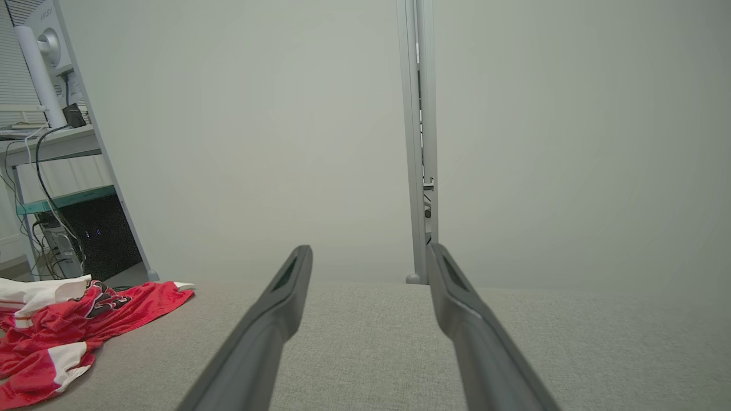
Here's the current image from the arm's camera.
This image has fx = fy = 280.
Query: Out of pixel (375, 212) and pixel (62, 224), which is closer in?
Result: pixel (375, 212)
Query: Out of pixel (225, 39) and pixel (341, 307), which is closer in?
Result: pixel (341, 307)
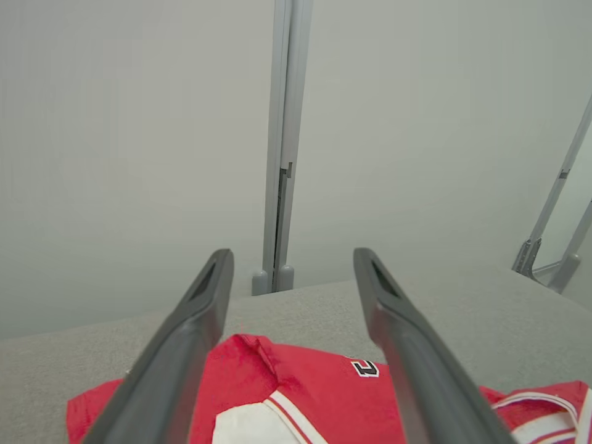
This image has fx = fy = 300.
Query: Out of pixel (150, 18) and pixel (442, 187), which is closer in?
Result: pixel (150, 18)
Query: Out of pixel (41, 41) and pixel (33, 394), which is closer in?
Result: pixel (33, 394)
